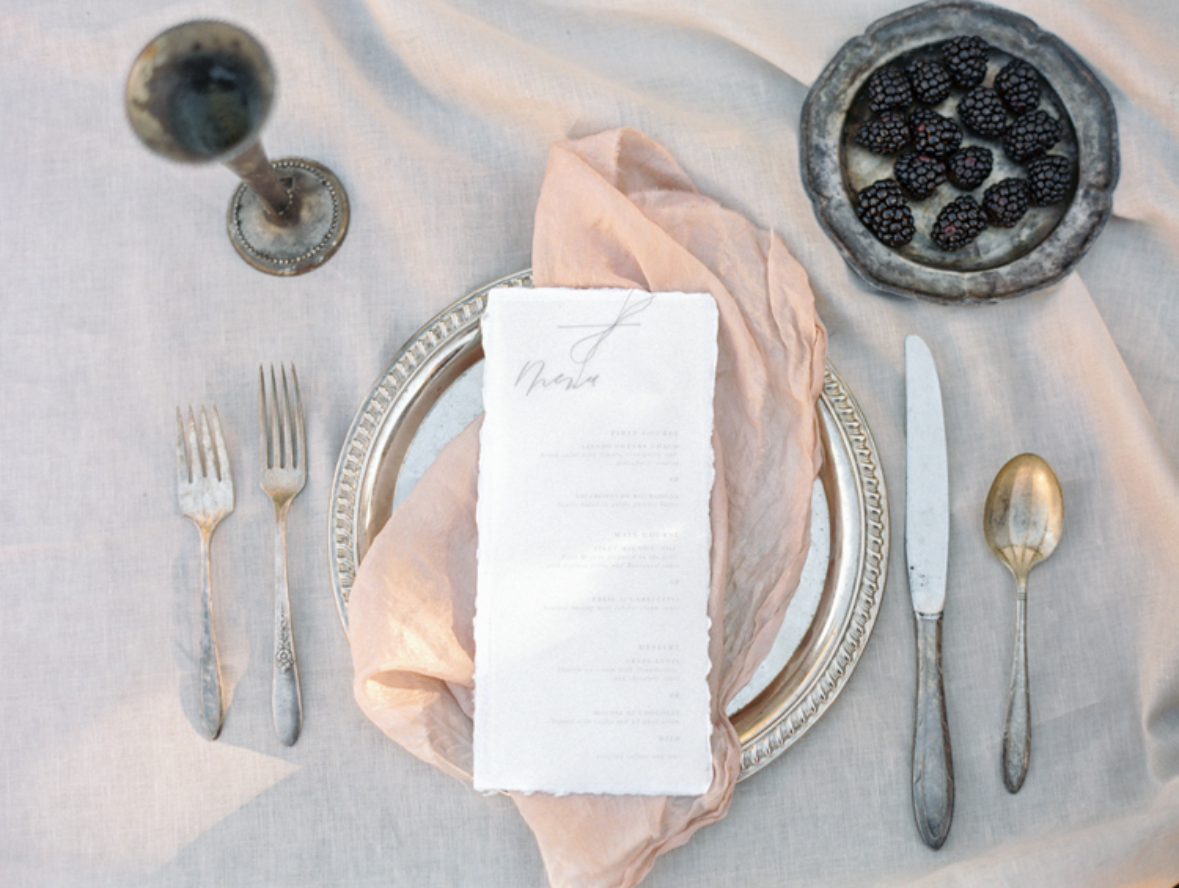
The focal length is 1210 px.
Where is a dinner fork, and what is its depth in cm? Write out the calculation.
Pixel: (283, 491)
Edges: (280, 365), (286, 742)
Size in pixels = √((286 - 280)² + (742 - 365)²) = 377 px
True size ≈ 18.2 cm
Depth = focal length · true size / size in pixels = 1210 · 18.2 / 377 = 58.4 cm
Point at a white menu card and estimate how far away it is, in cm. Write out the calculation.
Pixel: (596, 543)
Edges: (591, 788), (601, 293)
Size in pixels = √((601 - 591)² + (788 - 293)²) = 495 px
True size ≈ 22.7 cm
Depth = focal length · true size / size in pixels = 1210 · 22.7 / 495 = 55.5 cm
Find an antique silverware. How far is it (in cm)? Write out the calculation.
Pixel: (929, 587)
Edges: (915, 337), (934, 846)
Size in pixels = √((934 - 915)² + (846 - 337)²) = 509 px
True size ≈ 24.3 cm
Depth = focal length · true size / size in pixels = 1210 · 24.3 / 509 = 57.8 cm
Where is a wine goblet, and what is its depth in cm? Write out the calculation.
Pixel: (224, 128)
Edges: (161, 36), (321, 263)
Size in pixels = √((321 - 161)² + (263 - 36)²) = 278 px
True size ≈ 12.1 cm
Depth = focal length · true size / size in pixels = 1210 · 12.1 / 278 = 52.7 cm
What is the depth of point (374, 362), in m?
0.60
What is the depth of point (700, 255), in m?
0.58
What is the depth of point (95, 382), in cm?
59.8
